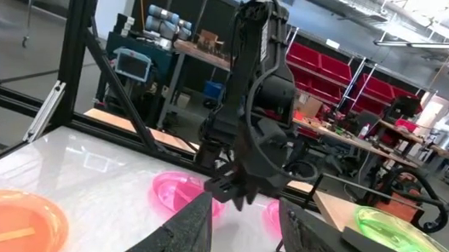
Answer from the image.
Which way and how far, on each of its three axes, should the hand travel to reach the translucent orange plate @ column 1, row 224? Reply in plain English.
Along the gripper's own axes, the translucent orange plate @ column 1, row 224 is offset from the fingertips by 11.1 inches left, 5.8 inches down and 7.7 inches forward.
